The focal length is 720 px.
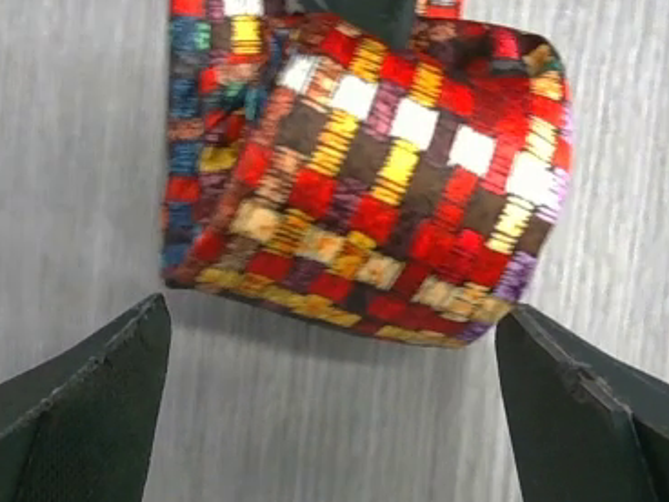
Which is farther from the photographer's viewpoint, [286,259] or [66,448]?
[286,259]

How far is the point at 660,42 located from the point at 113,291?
5.56 inches

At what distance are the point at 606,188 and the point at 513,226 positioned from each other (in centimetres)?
6.3

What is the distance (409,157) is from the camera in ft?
0.37

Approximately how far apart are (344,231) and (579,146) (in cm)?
8.0

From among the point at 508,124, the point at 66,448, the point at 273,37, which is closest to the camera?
the point at 66,448

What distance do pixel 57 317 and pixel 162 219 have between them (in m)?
0.03

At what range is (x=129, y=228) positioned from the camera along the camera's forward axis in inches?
6.33

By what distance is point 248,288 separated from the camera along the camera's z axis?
12.5cm

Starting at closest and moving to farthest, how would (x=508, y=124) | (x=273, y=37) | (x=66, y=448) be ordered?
(x=66, y=448) → (x=508, y=124) → (x=273, y=37)

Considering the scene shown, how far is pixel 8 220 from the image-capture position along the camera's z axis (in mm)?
158

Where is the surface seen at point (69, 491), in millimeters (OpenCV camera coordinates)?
(-35, 32, 96)

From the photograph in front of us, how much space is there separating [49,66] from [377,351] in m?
0.10

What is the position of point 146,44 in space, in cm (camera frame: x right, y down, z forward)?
(-4.2, -4.6, 15.8)

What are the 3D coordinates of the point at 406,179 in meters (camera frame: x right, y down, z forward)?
(0.011, -0.011, 0.114)

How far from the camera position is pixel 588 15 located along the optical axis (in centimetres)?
16.5

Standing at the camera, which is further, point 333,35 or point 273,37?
point 273,37

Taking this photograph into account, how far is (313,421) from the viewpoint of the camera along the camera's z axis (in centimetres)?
16.7

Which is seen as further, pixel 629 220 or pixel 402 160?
pixel 629 220

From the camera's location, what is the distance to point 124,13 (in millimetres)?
157

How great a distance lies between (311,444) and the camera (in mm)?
168

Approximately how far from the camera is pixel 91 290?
0.16 m

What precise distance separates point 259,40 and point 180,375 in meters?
0.08
